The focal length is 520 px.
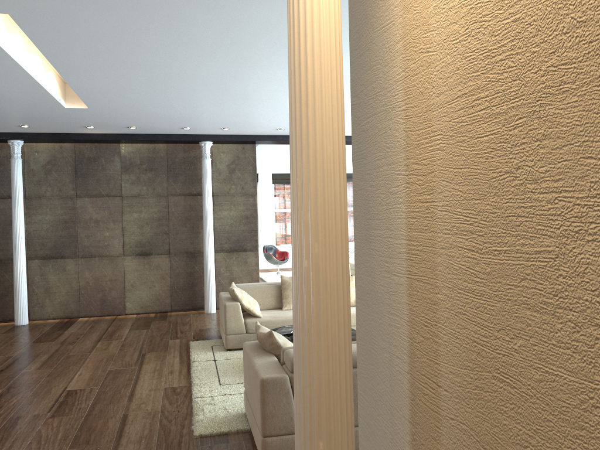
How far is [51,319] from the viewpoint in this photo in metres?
8.54

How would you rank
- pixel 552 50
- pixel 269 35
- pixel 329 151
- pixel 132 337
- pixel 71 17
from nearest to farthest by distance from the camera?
pixel 552 50
pixel 329 151
pixel 71 17
pixel 269 35
pixel 132 337

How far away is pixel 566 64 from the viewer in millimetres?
903

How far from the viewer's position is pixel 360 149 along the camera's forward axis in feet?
6.45

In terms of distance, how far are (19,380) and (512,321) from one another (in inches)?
216

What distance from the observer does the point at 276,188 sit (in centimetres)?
1657

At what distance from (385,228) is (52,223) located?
8058 millimetres

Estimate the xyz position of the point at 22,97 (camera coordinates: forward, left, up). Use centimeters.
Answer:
(582, 311, 143)

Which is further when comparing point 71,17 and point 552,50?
point 71,17

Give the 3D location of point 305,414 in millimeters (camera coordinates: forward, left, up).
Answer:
(1472, -16, -537)

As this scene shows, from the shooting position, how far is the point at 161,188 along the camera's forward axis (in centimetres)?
889

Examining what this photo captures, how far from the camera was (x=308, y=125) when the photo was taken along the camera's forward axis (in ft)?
4.76

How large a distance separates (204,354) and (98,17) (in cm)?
381

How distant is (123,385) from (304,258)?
165 inches

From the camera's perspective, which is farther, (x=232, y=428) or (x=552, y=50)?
(x=232, y=428)

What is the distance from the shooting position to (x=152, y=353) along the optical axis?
6.19 meters

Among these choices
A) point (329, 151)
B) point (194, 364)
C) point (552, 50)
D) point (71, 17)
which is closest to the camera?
point (552, 50)

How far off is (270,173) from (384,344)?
14571 mm

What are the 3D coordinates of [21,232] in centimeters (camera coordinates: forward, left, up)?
(817, 437, -12)

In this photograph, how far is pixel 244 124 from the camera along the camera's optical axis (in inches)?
308

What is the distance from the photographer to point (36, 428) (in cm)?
400

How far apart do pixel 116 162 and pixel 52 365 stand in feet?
13.0

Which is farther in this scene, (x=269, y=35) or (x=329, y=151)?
(x=269, y=35)
